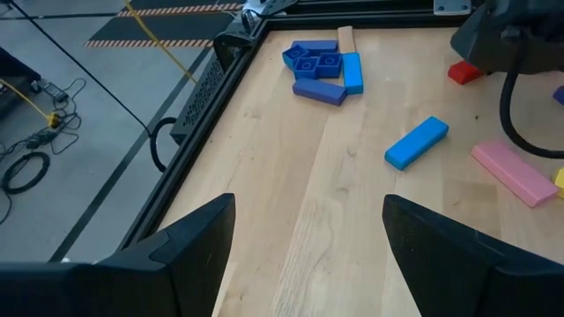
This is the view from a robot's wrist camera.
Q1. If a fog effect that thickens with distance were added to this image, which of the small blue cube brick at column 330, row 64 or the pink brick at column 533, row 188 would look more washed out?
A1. The small blue cube brick

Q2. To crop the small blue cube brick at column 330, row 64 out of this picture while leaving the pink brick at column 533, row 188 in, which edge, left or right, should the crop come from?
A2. Left

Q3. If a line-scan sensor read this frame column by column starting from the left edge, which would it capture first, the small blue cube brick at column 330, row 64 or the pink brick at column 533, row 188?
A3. The small blue cube brick

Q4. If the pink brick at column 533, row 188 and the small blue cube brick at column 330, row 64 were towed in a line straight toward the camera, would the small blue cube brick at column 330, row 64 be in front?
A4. No

